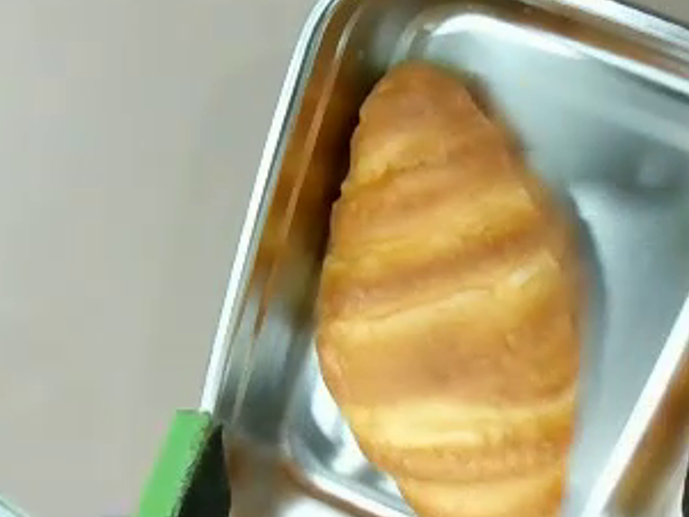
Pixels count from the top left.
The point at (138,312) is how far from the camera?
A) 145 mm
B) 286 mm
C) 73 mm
B) 286 mm

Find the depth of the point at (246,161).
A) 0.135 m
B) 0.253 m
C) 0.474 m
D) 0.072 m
B) 0.253 m

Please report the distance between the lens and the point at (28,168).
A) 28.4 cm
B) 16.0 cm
A) 28.4 cm

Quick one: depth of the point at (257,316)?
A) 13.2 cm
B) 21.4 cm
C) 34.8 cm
B) 21.4 cm

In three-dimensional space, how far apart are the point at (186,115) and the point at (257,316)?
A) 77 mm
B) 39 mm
A) 77 mm

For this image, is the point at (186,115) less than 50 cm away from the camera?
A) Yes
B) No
A) Yes

